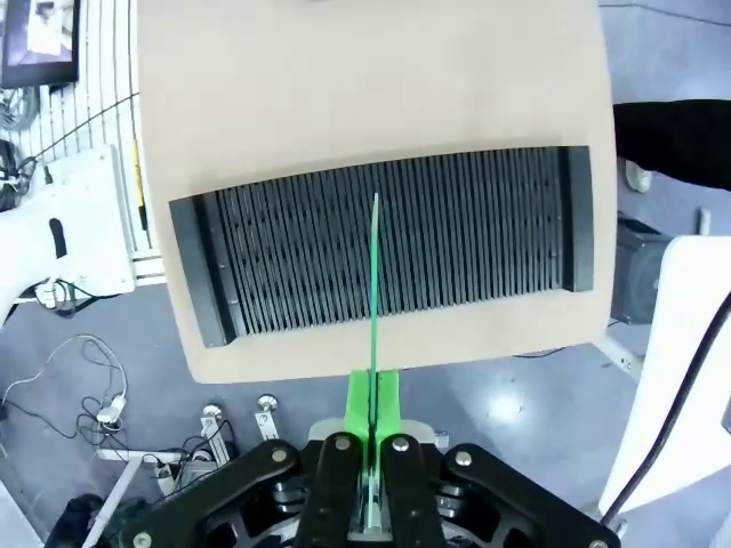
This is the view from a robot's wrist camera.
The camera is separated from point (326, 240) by 456 millimeters.
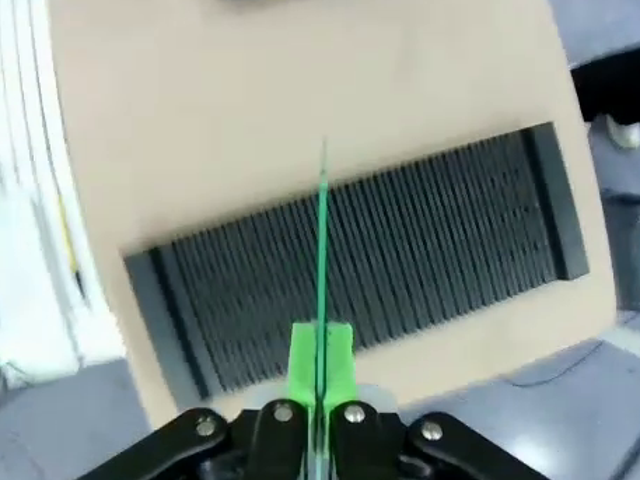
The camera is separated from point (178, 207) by 525 millimeters.
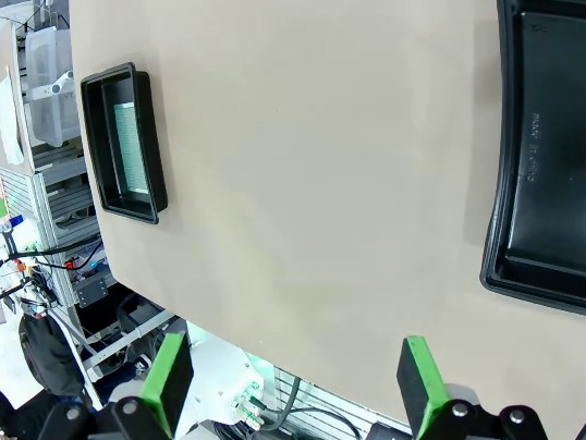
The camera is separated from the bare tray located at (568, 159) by 200 millimeters.
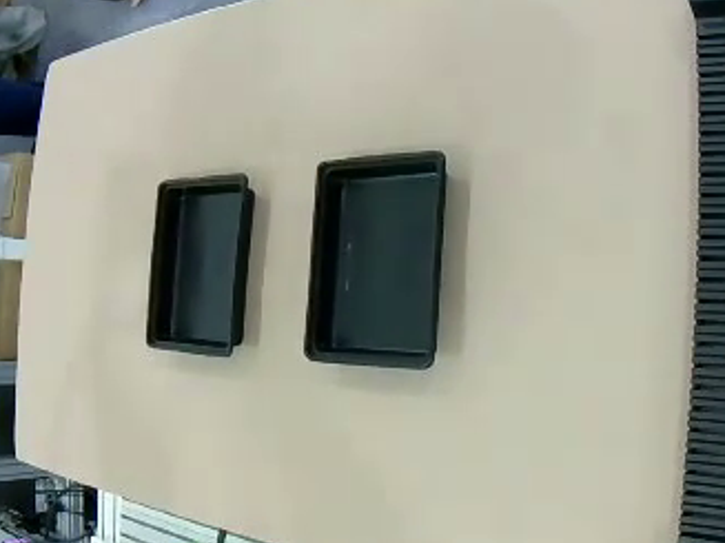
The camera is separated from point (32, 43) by 2659 millimeters.
